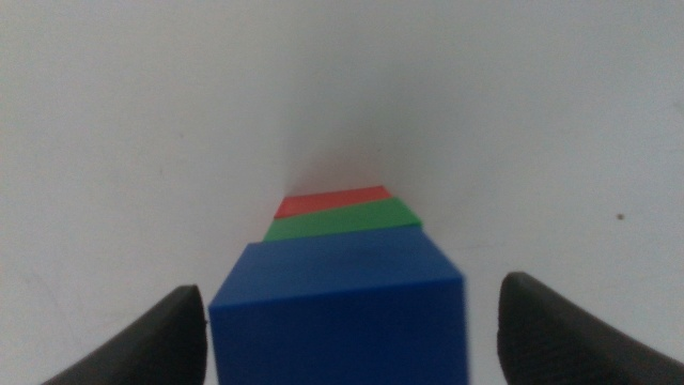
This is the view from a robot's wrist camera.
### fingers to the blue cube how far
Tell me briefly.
Distance is 0.6 cm.

